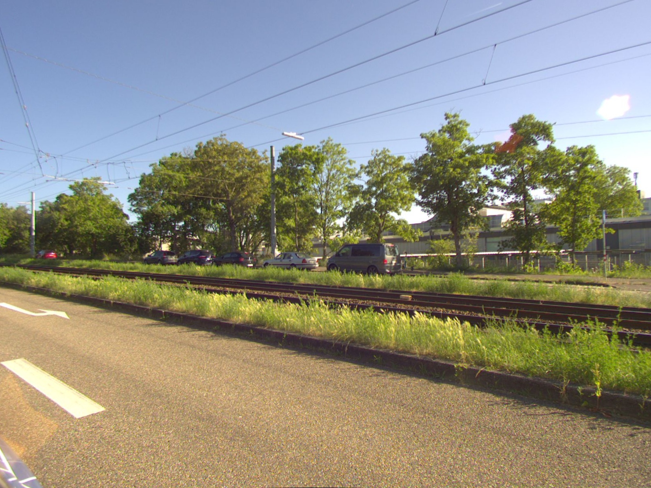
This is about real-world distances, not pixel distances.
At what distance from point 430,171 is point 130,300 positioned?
20.5 meters

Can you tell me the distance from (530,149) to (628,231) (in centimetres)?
2038

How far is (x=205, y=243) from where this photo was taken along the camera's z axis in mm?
46173

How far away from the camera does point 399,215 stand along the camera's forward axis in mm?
36767

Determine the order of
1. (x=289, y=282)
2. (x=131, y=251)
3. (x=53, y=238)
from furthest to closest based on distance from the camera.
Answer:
(x=53, y=238)
(x=131, y=251)
(x=289, y=282)

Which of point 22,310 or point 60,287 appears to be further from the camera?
point 60,287

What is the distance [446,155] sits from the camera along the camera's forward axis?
25.9m

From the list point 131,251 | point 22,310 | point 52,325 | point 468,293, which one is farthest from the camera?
point 131,251

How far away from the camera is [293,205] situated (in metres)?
43.1

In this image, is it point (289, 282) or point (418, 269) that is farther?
point (418, 269)

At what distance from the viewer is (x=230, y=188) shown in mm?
40184

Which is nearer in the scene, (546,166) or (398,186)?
(546,166)

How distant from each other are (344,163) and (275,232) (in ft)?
30.9

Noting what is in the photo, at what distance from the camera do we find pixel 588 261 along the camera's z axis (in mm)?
45723

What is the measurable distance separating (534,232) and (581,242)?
2.58 m

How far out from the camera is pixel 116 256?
68.2m

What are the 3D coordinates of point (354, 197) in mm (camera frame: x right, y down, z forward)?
(2620, -4169, 37178)

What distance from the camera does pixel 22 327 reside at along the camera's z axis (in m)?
7.86

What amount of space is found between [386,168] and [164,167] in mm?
32210

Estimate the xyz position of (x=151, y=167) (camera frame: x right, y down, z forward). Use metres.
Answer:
(-19.62, -8.41, 45.28)

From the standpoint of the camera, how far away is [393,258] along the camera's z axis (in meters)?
23.5

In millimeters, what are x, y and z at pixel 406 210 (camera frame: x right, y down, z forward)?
(6228, -2476, 31458)

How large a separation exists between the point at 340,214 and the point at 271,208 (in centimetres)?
776
